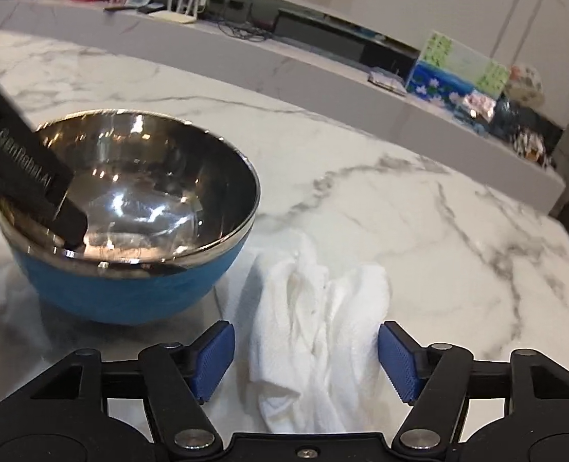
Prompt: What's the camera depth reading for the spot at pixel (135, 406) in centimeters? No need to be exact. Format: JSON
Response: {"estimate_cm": 14}

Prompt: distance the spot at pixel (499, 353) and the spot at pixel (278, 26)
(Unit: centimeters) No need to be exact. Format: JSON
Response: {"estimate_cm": 162}

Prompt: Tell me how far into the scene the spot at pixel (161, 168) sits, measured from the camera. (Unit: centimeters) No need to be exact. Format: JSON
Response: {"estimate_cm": 20}

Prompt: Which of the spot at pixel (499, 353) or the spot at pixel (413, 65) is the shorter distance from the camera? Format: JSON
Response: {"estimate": "spot at pixel (499, 353)"}

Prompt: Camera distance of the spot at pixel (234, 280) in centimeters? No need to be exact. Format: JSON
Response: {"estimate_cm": 23}

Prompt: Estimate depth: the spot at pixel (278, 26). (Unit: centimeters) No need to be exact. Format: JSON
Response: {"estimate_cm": 151}

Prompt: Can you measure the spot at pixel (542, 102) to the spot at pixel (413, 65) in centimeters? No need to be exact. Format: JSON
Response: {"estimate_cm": 57}

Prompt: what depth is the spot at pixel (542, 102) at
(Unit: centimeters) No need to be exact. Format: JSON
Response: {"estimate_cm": 124}

